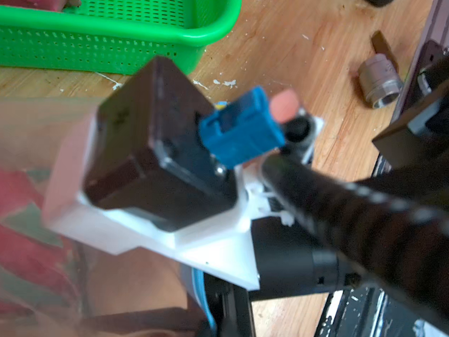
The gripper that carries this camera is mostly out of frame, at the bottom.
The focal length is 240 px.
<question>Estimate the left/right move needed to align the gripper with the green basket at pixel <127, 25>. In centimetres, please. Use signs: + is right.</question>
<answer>-7.6</answer>
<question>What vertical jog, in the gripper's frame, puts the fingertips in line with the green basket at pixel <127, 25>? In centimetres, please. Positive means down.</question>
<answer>-11.7</answer>
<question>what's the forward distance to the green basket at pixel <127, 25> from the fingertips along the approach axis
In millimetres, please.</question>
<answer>190</answer>
